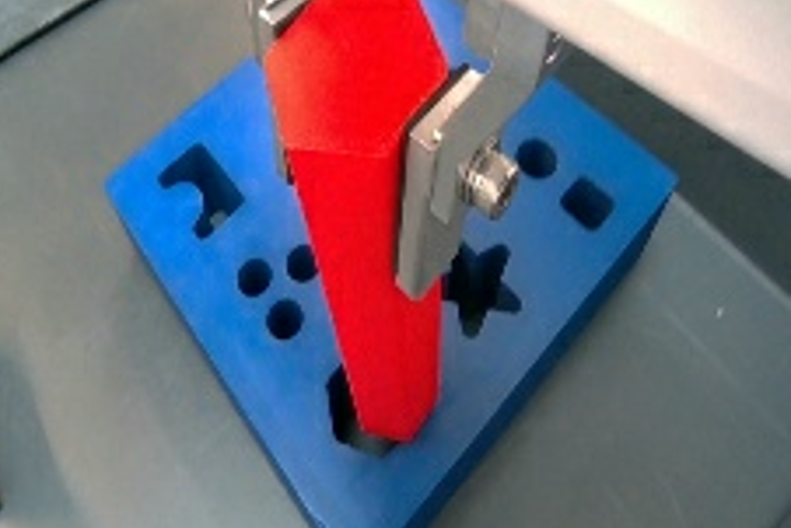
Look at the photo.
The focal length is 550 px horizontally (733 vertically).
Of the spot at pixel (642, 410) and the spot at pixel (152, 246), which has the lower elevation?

the spot at pixel (642, 410)

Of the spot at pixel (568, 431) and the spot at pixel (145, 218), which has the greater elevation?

the spot at pixel (145, 218)

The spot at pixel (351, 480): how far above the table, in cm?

4.9 centimetres

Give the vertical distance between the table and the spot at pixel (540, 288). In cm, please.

4.9 centimetres

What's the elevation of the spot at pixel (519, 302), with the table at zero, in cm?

4.8 centimetres

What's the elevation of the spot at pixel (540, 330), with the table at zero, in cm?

4.9 centimetres

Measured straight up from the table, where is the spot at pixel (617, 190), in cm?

4.9 centimetres

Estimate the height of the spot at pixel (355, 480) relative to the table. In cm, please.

4.9 centimetres

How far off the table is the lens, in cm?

28.3 centimetres

